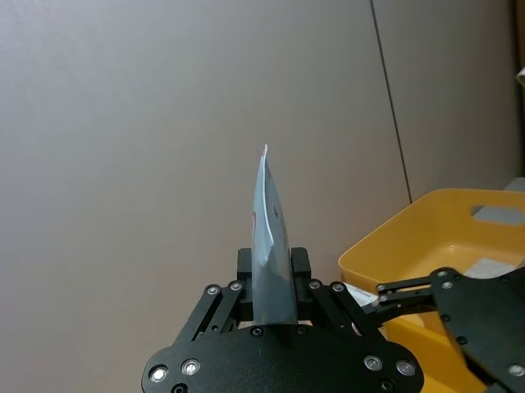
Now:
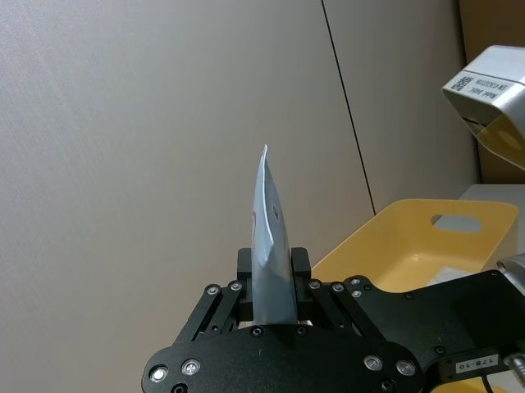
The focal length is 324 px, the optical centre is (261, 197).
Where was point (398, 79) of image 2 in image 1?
[442, 63]
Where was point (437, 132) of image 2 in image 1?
[482, 120]
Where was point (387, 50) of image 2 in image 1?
[432, 32]
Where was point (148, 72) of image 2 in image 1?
[194, 53]
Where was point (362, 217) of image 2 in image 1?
[398, 203]
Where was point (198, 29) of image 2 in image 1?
[242, 11]
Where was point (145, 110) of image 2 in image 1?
[190, 90]
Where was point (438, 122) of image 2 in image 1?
[483, 109]
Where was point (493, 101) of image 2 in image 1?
out of view
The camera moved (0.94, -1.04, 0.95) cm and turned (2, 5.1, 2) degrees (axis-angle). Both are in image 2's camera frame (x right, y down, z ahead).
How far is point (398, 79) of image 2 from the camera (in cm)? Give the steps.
In image 1: (442, 63)
Lens distortion: small
With the camera's turn undone = (442, 63) rotated by (-2, -5.1, -2) degrees = (400, 76)
Parallax in y = 76 - 79 = -3 px, too small to triangulate
Depth ≈ 61.6 cm
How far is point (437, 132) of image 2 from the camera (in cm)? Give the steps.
In image 1: (482, 120)
Lens distortion: small
With the camera's turn undone = (482, 120) rotated by (-2, -5.1, -2) degrees = (438, 129)
Parallax in y = 129 - 132 = -3 px, too small to triangulate
Depth ≈ 71.9 cm
